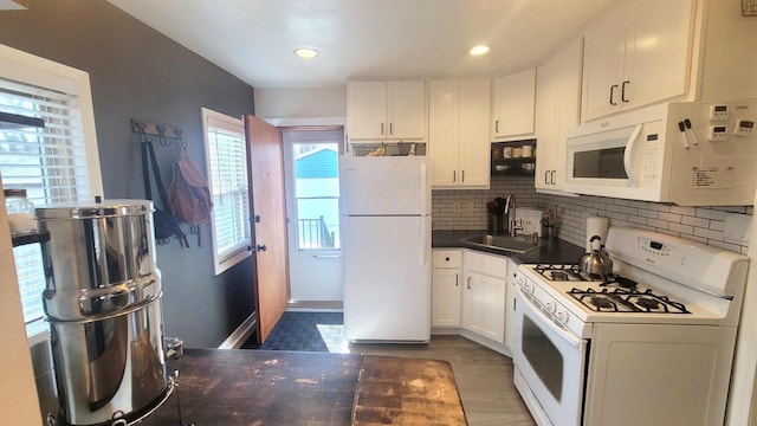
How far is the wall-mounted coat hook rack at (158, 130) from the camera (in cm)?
194.4
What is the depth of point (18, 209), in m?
0.66
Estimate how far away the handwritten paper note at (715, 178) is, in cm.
132.2
